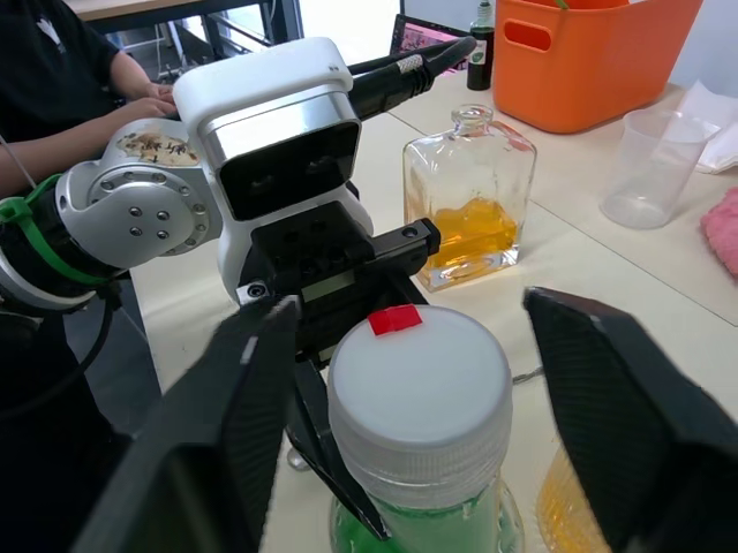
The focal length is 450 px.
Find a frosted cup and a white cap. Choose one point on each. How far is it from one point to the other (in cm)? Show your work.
Frosted cup: pixel (646, 174), depth ~ 40.5 cm
White cap: pixel (422, 369), depth ~ 9.2 cm
Offset across the image ~ 26.4 cm
Depth offset = 40.5 - 9.2 = 31.3 cm
Total distance = sqrt(offset across the image**2 + depth offset**2) = sqrt(26.4**2 + 31.3**2) = 40.9 cm
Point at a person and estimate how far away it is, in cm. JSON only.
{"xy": [69, 69], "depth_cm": 93.1}
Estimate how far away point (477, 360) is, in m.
0.094
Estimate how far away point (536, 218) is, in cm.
45.8
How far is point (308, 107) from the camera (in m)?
0.113
